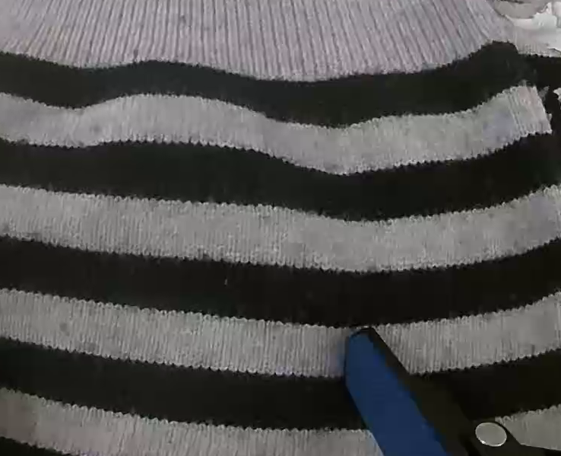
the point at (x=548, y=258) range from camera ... 11.5 cm
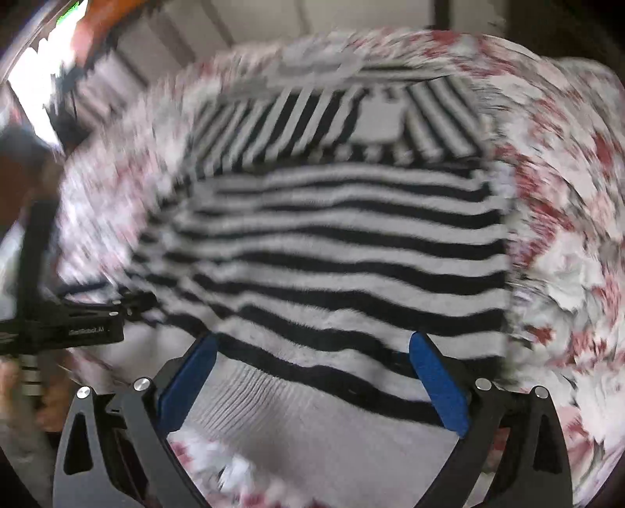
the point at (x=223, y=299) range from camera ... 18.0 cm
